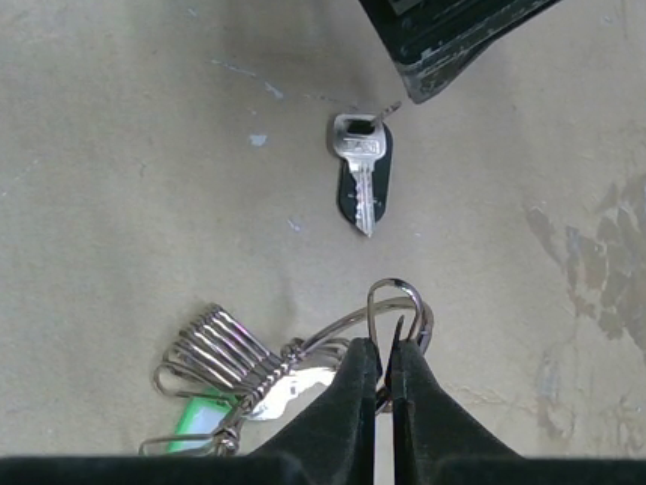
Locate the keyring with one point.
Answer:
[398, 301]

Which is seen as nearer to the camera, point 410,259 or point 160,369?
point 160,369

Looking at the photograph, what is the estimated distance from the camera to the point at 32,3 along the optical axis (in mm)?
222

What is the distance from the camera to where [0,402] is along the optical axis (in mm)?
202

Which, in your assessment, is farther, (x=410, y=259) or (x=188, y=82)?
(x=410, y=259)

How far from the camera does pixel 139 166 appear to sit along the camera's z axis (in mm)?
228

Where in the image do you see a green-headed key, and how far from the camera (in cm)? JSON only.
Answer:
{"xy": [199, 416], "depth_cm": 22.3}

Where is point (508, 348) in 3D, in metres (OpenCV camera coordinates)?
(0.091, 0.052, 0.281)

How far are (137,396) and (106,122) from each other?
0.099 m

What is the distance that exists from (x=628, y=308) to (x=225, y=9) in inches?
10.10

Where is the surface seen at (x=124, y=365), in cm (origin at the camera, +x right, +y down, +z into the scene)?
(-7.1, 4.4, 21.7)

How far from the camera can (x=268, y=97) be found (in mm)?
250

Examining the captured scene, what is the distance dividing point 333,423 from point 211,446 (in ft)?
0.493

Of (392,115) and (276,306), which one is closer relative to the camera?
(276,306)

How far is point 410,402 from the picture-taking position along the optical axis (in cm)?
9.7

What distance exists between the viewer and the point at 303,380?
24.1 cm

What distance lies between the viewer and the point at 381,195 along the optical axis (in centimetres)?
26.3

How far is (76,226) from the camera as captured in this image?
21.8cm
